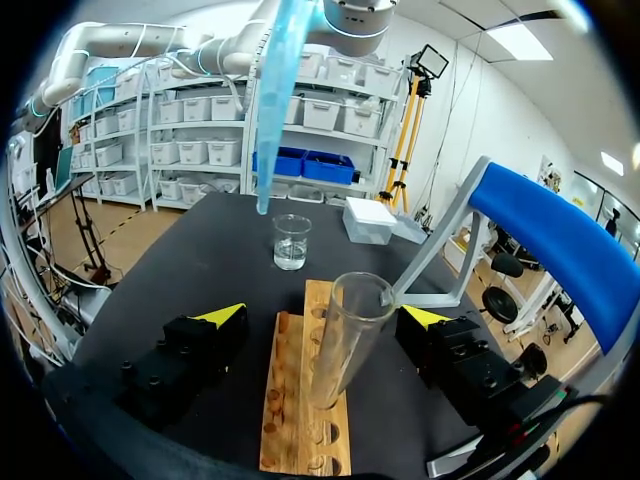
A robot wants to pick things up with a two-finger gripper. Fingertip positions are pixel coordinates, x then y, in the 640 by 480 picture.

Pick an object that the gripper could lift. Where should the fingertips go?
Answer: [[265, 235], [315, 240]]

